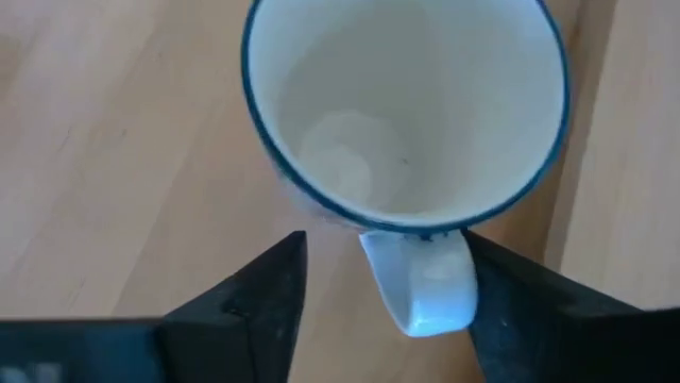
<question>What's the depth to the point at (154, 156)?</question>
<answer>About 17.7 cm.</answer>
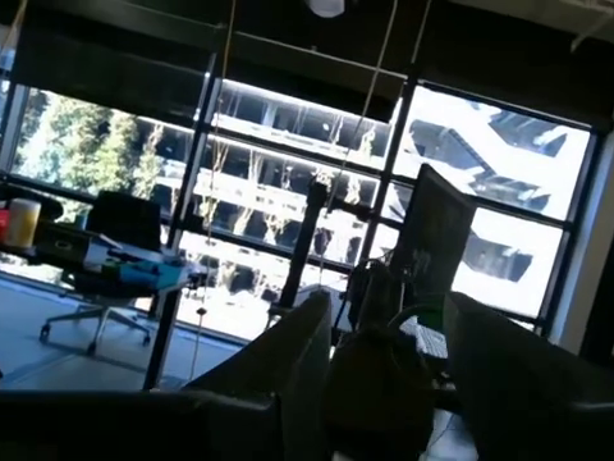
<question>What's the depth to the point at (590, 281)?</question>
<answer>About 292.2 cm.</answer>
